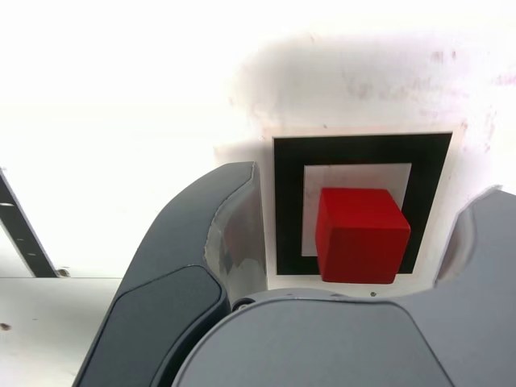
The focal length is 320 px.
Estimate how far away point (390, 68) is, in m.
0.154
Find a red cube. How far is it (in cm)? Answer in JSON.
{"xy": [360, 233], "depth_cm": 16.0}
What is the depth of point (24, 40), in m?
0.155
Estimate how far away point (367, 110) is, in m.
0.166
